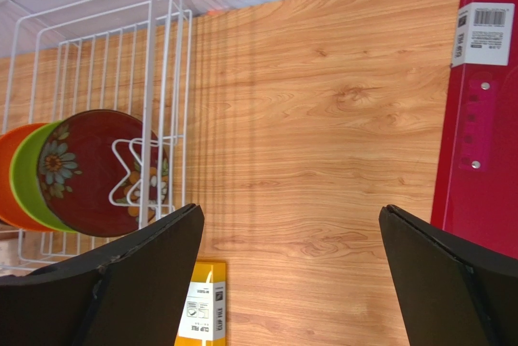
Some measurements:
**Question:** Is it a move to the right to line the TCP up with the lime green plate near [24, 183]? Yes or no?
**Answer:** No

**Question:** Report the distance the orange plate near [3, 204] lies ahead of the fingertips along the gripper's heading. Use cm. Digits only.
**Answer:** 13

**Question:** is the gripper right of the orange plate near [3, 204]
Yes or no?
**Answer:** Yes

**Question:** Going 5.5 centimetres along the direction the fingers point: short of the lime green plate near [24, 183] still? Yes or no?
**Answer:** Yes

